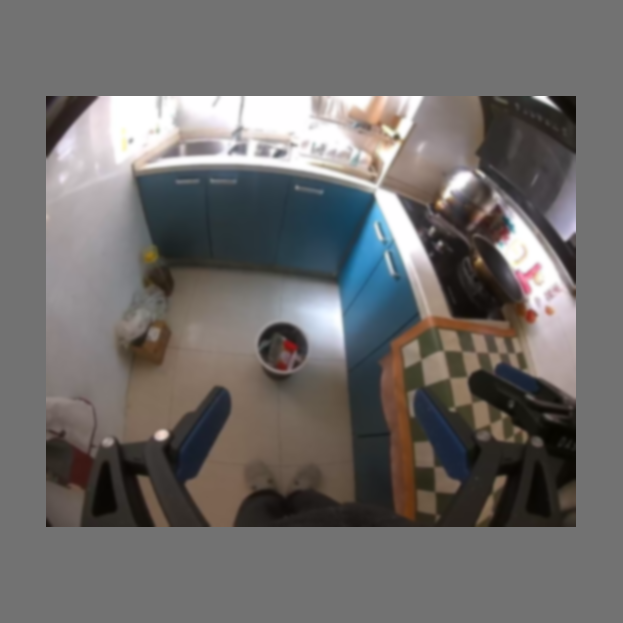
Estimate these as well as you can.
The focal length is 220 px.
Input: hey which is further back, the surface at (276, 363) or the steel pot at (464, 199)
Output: the surface at (276, 363)
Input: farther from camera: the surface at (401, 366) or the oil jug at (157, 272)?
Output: The oil jug at (157, 272) sits farther back.
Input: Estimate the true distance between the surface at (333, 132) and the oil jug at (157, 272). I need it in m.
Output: Just about 1.22 m.
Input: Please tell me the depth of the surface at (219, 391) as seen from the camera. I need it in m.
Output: Depth: 0.10 m.
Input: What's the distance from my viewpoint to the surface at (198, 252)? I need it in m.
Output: It's about 1.24 m away.
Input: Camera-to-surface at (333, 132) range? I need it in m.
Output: I'd estimate 0.87 m.
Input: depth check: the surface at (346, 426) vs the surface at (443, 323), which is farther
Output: It's the surface at (346, 426).
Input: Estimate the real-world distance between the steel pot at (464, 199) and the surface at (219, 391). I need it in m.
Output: approx 1.02 m
